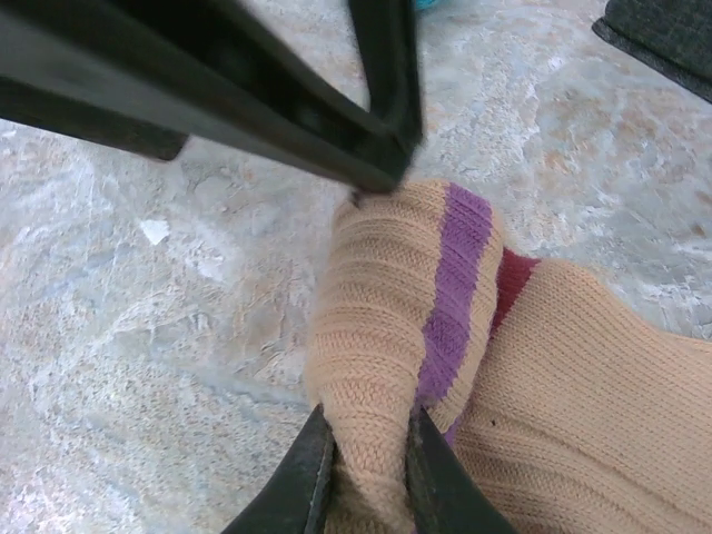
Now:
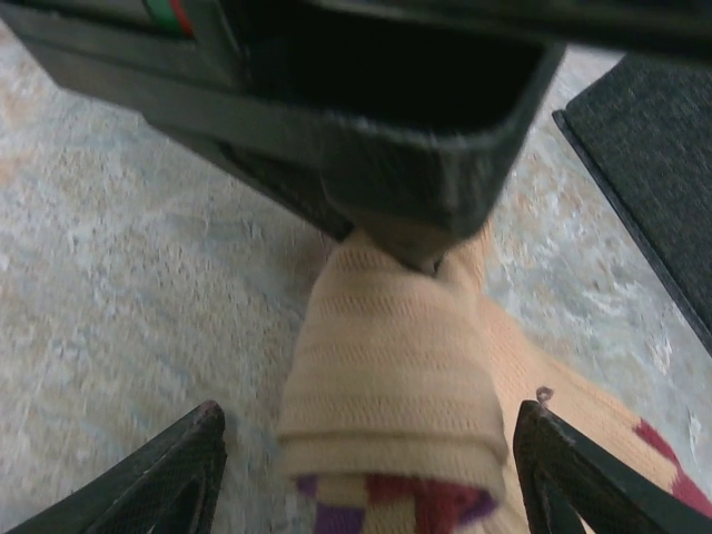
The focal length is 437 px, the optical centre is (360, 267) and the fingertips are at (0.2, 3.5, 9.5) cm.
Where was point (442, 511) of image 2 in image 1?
out of view
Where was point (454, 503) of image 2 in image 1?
out of view
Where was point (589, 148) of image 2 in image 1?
[654, 47]
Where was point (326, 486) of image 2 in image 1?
out of view
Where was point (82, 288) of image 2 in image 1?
[40, 431]
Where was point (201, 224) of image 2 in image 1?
[147, 333]
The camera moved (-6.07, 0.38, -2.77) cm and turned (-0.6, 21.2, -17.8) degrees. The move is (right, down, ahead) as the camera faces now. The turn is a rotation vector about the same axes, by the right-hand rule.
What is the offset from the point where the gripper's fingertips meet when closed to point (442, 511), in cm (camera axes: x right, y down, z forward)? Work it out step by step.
In image 1: out of view, so can't triangulate
Depth ≈ 7.7 cm
Right of the camera = (x - centre x) · depth / focal length = (442 - 360) · 7.7 / 437 = 1.4 cm
Down from the camera = (y - centre y) · depth / focal length = (511 - 267) · 7.7 / 437 = 4.3 cm
From the fingertips = (right, down, depth) - fingertips = (1.4, 4.3, 7.7) - (0.2, 3.5, 9.5) = (1.2, 0.8, -1.8) cm
Between the fingers? yes
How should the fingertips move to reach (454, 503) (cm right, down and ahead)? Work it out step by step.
In image 1: out of view, so can't triangulate
Depth ≈ 7.7 cm
Right of the camera = (x - centre x) · depth / focal length = (454 - 360) · 7.7 / 437 = 1.7 cm
Down from the camera = (y - centre y) · depth / focal length = (503 - 267) · 7.7 / 437 = 4.2 cm
From the fingertips = (right, down, depth) - fingertips = (1.7, 4.2, 7.7) - (0.2, 3.5, 9.5) = (1.5, 0.7, -1.8) cm
Between the fingers? yes
